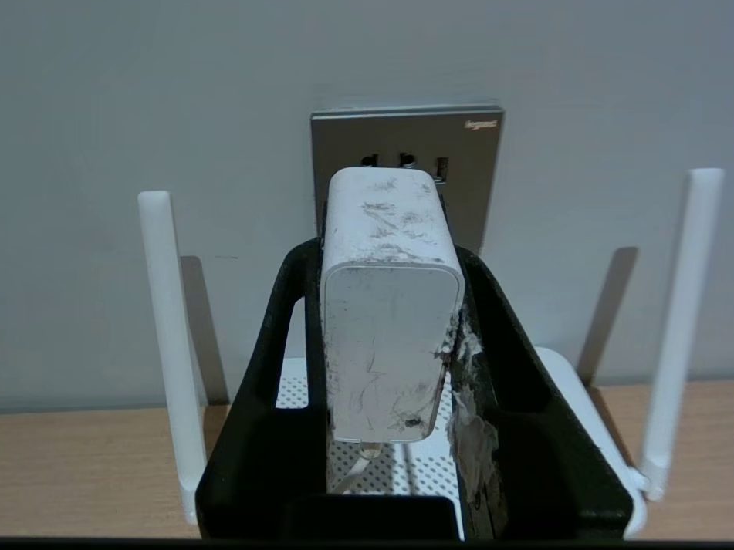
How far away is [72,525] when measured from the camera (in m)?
0.269

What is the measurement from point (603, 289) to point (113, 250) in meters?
0.286

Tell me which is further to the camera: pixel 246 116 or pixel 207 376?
pixel 207 376

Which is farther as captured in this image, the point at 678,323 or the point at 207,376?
the point at 207,376

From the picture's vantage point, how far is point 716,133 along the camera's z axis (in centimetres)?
27.1

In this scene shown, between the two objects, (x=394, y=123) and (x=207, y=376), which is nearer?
(x=394, y=123)

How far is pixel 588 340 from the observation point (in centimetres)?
33.9

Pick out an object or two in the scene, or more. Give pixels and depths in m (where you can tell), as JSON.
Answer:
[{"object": "wall socket", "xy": [474, 188], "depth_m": 0.260}, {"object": "adapter", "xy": [389, 305]}]

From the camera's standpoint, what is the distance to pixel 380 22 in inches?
8.77

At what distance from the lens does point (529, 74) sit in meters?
0.239

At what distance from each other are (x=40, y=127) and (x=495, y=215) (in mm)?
231

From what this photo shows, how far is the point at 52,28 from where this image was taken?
206 mm

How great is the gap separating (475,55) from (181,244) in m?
0.174

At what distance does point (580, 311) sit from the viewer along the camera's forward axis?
323mm

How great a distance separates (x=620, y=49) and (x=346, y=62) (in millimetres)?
128

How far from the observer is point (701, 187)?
0.679ft

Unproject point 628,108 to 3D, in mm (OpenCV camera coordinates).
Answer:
(128, -82, 254)

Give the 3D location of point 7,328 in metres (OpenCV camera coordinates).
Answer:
(-0.214, 0.032, 0.286)
